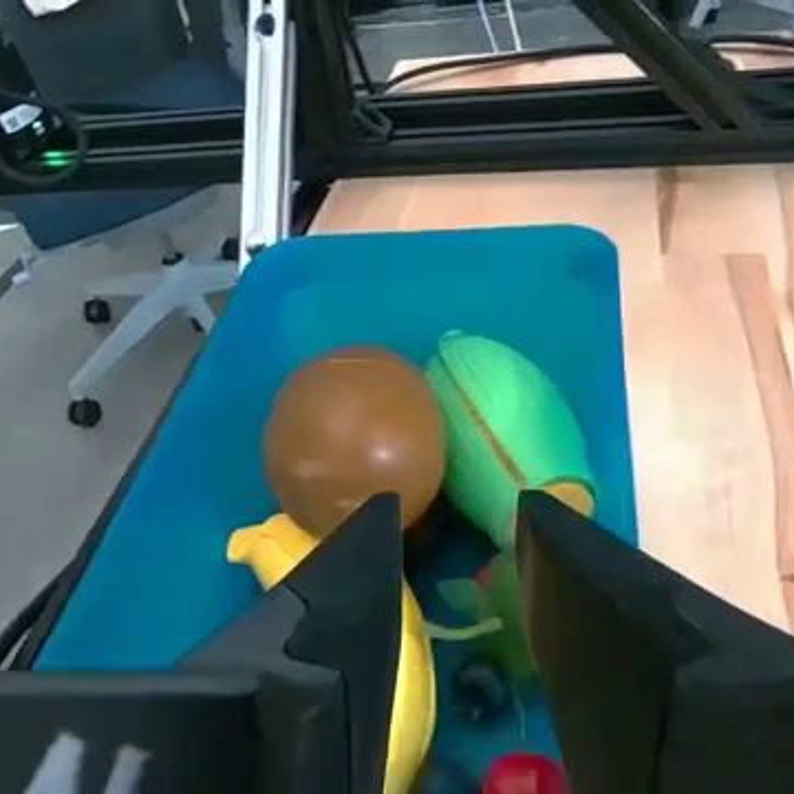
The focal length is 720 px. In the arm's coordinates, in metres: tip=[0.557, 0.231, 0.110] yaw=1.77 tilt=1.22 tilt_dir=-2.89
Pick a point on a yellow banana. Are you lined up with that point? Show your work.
Yellow banana: at (272, 548)
Going straight down, the gripper lands at: (506, 768)
Gap right in the image ≈ -0.060 m
Gap up in the image ≈ 0.059 m
Image right, in the arm's axes = (cos(yaw), sin(yaw)) = (cos(1.77), sin(1.77)) = (-0.198, 0.980)
Image up, in the arm's axes = (-sin(yaw), cos(yaw)) = (-0.980, -0.198)
Move = gap right · image right + gap up · image up = -0.060 · (-0.198, 0.980) + 0.059 · (-0.980, -0.198) = (-0.046, -0.070) m
Goal = tip + move = (0.557, 0.231) + (-0.046, -0.070) = (0.511, 0.161) m
Distance to move = √((-0.046)² + (-0.070)²) = 0.084 m
Lined up (within 0.02 m)? 0.084 ≥ 0.02, so no
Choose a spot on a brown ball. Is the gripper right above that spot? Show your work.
Brown ball: at (358, 433)
Going straight down, the gripper lands at: (506, 768)
Gap right in the image ≈ -0.028 m
Gap up in the image ≈ 0.066 m
Image right, in the arm's axes = (cos(yaw), sin(yaw)) = (cos(1.77), sin(1.77)) = (-0.198, 0.980)
Image up, in the arm's axes = (-sin(yaw), cos(yaw)) = (-0.980, -0.198)
Move = gap right · image right + gap up · image up = -0.028 · (-0.198, 0.980) + 0.066 · (-0.980, -0.198) = (-0.059, -0.041) m
Goal = tip + move = (0.557, 0.231) + (-0.059, -0.041) = (0.498, 0.190) m
Distance to move = √((-0.059)² + (-0.041)²) = 0.072 m
Lined up (within 0.02 m)? 0.072 ≥ 0.02, so no
